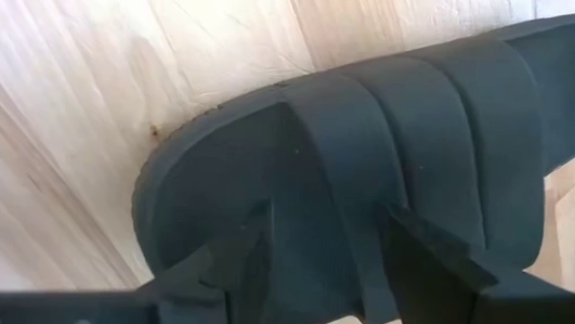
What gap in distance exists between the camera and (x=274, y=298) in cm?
12.5

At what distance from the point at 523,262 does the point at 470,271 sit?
9.2 centimetres

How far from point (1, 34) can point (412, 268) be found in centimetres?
12.9

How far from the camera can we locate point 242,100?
122mm

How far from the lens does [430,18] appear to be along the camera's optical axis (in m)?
0.16

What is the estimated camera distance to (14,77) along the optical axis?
0.10 meters

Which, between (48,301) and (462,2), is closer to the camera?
(48,301)

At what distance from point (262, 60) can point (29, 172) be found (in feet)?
0.28

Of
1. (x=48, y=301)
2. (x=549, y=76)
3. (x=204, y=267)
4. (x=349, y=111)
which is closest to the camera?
(x=48, y=301)

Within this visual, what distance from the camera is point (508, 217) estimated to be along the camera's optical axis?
126 millimetres

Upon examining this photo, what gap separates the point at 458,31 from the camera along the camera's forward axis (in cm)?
17.1

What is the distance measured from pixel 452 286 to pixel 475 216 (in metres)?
0.06

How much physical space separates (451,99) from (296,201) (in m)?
0.06

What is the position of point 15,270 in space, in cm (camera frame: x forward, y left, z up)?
(11.5, 8.6, -3.4)

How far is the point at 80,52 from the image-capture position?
110 mm

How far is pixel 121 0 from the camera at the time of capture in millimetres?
112

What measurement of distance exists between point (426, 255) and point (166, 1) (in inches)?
4.30

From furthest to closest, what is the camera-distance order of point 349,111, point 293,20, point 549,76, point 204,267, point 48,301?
point 549,76 > point 293,20 > point 349,111 > point 204,267 > point 48,301

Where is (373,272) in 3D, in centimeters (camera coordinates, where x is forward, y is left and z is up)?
(11.7, -2.8, -3.7)

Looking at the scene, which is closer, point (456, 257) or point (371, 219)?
point (456, 257)

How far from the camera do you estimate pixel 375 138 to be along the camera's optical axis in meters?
0.11

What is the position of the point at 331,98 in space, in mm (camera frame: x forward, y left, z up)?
(111, -14, 20)

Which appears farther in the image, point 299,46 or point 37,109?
point 299,46
